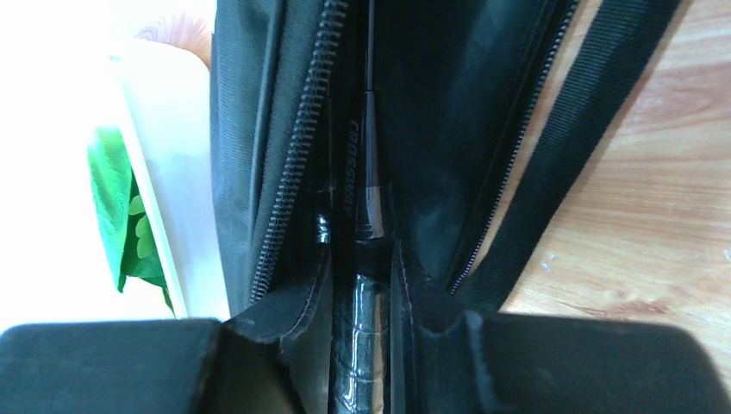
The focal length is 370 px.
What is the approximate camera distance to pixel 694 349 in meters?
0.032

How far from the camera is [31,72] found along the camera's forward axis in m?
0.492

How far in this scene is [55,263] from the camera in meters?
0.535

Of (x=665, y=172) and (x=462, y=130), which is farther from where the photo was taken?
(x=462, y=130)

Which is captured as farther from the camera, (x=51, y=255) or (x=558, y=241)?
(x=51, y=255)

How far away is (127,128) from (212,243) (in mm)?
108

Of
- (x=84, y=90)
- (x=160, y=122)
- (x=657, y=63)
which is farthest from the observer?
(x=84, y=90)

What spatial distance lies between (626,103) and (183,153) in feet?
0.848

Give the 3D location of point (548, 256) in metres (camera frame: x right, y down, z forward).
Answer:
(0.064, 0.018, 0.125)

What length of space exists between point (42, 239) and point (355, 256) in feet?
1.989

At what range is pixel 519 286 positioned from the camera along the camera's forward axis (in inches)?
5.40

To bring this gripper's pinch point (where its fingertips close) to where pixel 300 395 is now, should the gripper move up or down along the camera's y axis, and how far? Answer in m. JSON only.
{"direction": "down", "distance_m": 0.020}

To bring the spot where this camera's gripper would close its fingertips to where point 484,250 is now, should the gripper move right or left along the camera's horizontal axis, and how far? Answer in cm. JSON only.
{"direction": "right", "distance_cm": 5.2}

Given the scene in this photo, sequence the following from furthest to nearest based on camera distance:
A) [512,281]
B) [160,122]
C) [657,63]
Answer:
[160,122]
[512,281]
[657,63]

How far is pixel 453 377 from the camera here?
0.048 metres

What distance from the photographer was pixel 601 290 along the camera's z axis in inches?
4.52

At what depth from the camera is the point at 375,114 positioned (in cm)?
11.0

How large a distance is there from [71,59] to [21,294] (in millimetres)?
337

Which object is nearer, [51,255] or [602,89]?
[602,89]

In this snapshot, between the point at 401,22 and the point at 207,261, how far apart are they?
0.249 metres

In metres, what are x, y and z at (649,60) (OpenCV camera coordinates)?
(0.071, -0.035, 0.090)

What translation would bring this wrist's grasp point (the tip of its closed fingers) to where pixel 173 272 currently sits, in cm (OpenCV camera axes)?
(-13.3, 3.2, 12.1)

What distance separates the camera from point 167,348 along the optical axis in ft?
0.107

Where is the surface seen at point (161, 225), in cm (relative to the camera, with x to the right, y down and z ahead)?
(-13.8, 1.4, 25.3)

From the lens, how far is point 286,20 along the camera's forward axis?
7.3cm

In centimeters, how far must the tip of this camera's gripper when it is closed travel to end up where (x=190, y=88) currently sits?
19.7

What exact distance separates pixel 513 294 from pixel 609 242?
4.2 cm
